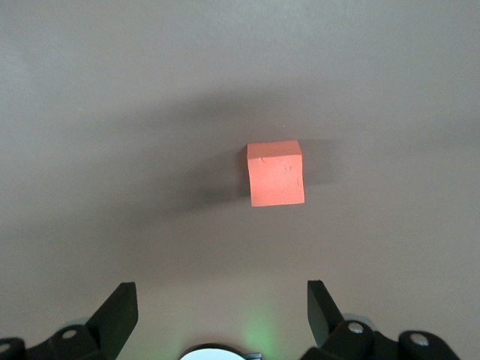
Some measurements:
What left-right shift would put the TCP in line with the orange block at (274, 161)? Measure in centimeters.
4.9 cm to the right.

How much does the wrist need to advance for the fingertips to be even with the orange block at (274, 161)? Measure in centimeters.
17.3 cm.

